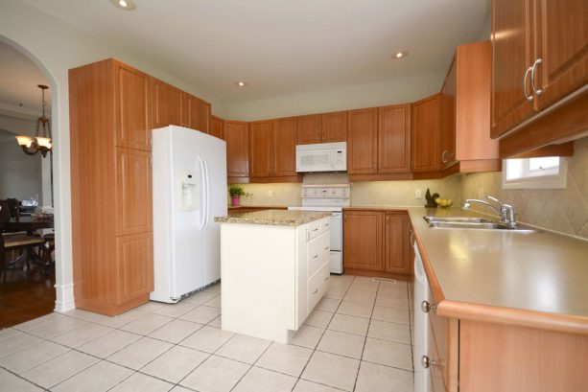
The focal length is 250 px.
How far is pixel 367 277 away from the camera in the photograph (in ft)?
11.3

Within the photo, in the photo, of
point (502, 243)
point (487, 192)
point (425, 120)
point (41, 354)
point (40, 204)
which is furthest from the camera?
point (40, 204)

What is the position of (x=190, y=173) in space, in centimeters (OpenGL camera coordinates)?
(-114, 24, -277)

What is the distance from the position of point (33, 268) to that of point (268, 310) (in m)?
4.18

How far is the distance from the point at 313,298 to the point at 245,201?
9.60 ft

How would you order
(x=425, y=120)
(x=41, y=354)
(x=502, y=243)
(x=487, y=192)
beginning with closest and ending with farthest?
(x=502, y=243) < (x=41, y=354) < (x=487, y=192) < (x=425, y=120)

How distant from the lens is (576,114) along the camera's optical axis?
74 cm

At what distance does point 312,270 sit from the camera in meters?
2.21

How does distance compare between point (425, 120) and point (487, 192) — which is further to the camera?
point (425, 120)

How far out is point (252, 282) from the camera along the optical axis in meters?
2.01

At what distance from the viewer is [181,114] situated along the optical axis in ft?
9.89

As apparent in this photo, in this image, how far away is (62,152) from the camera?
2.44 m

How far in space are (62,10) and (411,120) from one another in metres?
3.96

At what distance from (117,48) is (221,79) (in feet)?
4.22

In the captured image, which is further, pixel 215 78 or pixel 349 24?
pixel 215 78

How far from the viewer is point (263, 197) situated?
4734 millimetres

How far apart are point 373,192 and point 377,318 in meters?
2.13

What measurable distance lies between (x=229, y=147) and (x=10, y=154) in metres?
7.18

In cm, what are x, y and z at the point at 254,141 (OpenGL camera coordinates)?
(-68, 94, -436)

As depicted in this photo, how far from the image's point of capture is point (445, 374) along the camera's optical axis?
22.2 inches

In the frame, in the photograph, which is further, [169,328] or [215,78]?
[215,78]

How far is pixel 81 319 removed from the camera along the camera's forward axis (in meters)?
2.28

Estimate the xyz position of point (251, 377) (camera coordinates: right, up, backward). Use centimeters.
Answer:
(-26, -112, -156)
